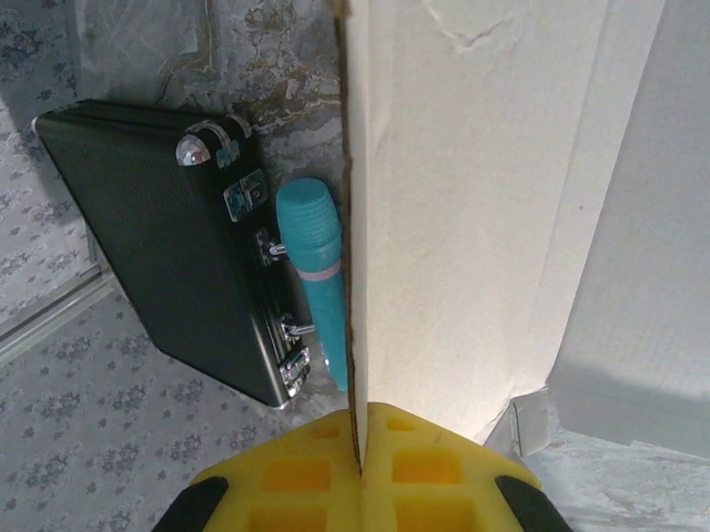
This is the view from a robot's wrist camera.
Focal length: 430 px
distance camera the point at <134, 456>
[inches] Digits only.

24.5

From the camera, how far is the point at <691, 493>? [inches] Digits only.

12.3

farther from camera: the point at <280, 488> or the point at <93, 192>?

point at <93, 192>

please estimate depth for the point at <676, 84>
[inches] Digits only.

6.4

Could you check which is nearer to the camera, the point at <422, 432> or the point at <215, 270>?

point at <422, 432>

